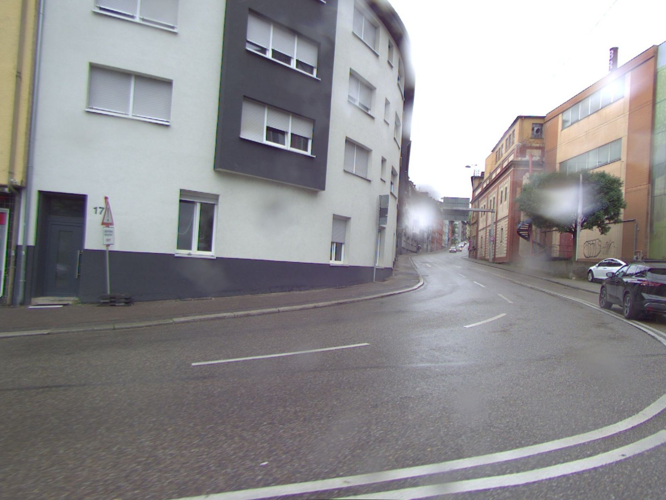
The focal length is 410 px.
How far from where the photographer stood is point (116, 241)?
1255 cm

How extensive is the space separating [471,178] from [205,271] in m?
70.0

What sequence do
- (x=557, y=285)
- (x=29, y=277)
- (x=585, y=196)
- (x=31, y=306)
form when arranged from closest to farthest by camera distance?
(x=31, y=306) → (x=29, y=277) → (x=557, y=285) → (x=585, y=196)

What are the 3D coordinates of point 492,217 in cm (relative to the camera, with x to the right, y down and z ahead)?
(2138, -422, 5380)

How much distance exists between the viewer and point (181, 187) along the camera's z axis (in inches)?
530

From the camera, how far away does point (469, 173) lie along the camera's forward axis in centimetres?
7501

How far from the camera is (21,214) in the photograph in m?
12.0

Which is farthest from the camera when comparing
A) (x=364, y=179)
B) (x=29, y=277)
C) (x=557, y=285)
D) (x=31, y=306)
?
(x=557, y=285)

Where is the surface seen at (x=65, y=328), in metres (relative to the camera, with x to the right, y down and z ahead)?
(-5.78, 1.63, 9.21)

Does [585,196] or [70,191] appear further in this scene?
[585,196]

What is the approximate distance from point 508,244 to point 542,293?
105ft

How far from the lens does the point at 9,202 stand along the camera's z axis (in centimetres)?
1194

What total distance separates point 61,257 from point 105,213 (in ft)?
6.82

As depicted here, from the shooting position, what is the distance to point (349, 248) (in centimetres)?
1797

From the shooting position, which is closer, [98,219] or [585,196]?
[98,219]

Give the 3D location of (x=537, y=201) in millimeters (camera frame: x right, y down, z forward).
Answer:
(15701, -3578, 30664)

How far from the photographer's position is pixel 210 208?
1422 centimetres

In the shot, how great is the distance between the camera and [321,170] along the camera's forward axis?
15667 millimetres

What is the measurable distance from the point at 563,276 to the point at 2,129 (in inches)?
1147

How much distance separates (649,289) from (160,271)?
13869 mm

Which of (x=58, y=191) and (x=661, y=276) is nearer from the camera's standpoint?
(x=661, y=276)

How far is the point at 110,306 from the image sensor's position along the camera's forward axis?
11343 millimetres

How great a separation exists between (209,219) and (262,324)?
3933mm
